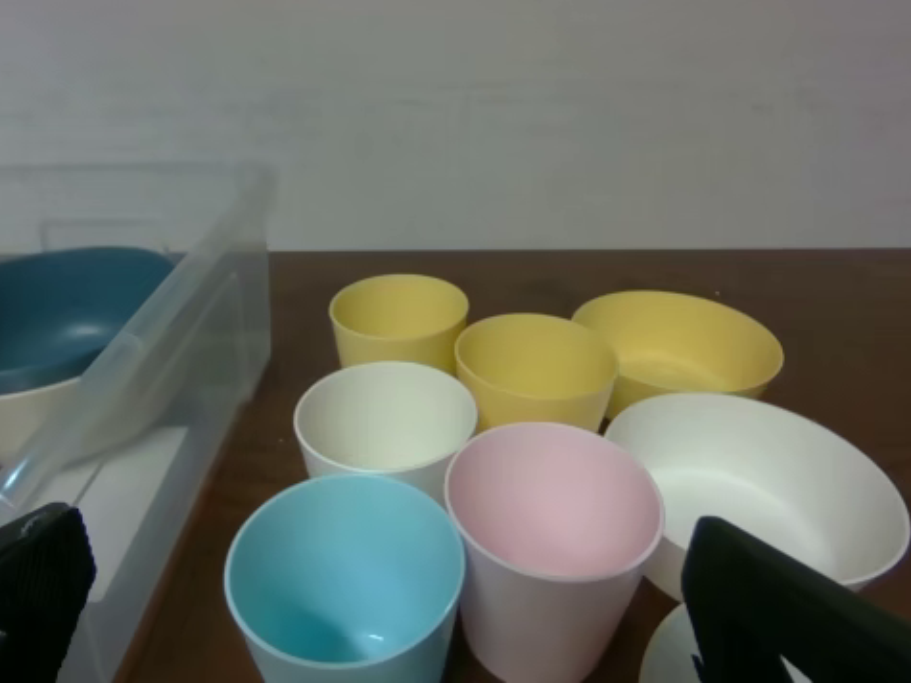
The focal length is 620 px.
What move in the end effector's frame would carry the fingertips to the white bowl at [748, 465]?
In the end effector's own frame, reaching the white bowl at [748, 465] takes a move of 192 millimetres to the right, 124 millimetres down and 195 millimetres forward.
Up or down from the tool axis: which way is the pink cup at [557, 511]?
To aim directly at the pink cup at [557, 511], the end effector must shift, in its own frame, down.
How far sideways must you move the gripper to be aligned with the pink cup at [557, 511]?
Best guess: 74 millimetres to the right.
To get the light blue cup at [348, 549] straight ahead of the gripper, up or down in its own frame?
To aim directly at the light blue cup at [348, 549], the end effector must shift, in its own frame, down.
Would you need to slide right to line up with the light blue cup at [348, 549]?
nope
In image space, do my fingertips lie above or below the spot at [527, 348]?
In the photo, the fingertips are below the spot at [527, 348].
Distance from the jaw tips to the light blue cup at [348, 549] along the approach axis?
The light blue cup at [348, 549] is 115 millimetres ahead.
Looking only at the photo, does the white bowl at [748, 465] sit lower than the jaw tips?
Nope.
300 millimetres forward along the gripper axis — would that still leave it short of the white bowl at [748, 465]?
nope
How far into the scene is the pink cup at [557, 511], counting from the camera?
Roughly 261 millimetres from the viewpoint.
